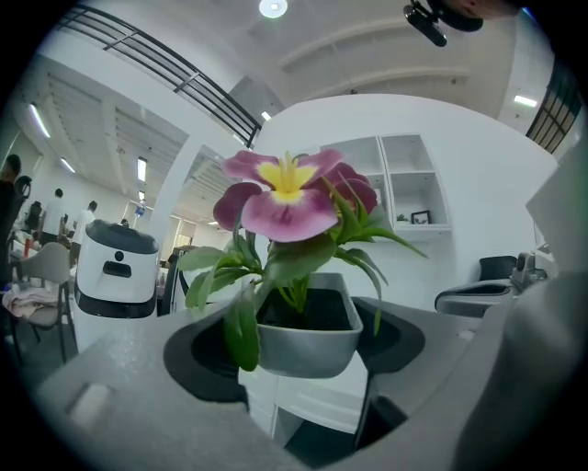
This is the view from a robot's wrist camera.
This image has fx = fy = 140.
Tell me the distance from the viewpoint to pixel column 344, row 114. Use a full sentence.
From where the picture was taken, pixel column 344, row 114 is about 123.8 centimeters away.
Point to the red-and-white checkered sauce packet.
I don't see any red-and-white checkered sauce packet in this image.
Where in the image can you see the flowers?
column 289, row 199
